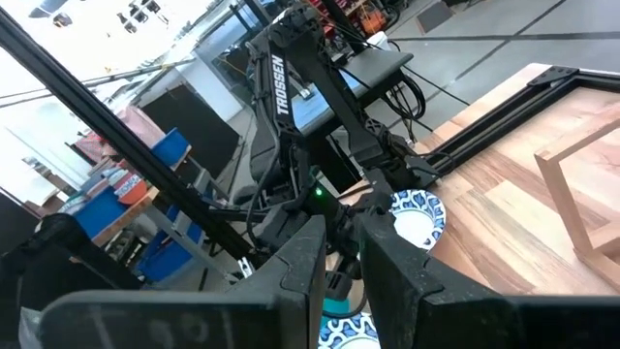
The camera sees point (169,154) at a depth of 299 centimetres.
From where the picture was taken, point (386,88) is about 99 centimetres away.
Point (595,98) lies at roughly 55 centimetres from the camera.
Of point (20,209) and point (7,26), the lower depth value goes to point (7,26).
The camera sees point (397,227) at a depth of 60 centimetres.
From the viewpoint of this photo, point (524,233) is 45 centimetres away.
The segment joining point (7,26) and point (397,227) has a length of 72 centimetres.
